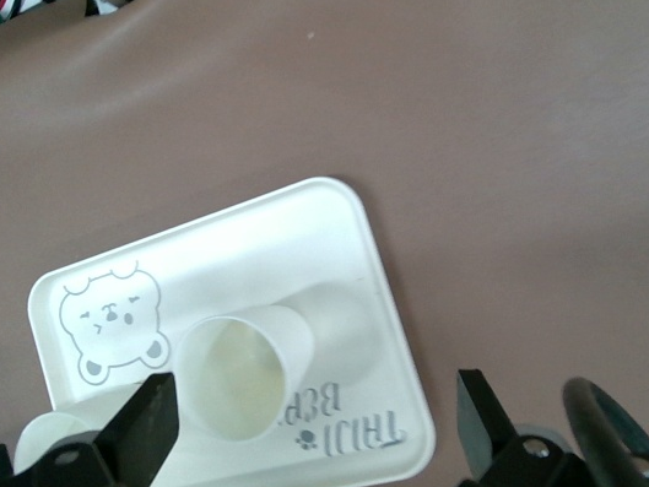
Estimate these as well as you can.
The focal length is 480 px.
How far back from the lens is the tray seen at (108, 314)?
40.0 centimetres
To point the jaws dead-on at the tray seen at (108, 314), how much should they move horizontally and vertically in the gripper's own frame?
Left 19.0 centimetres, down 6.0 centimetres
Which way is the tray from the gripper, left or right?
Left
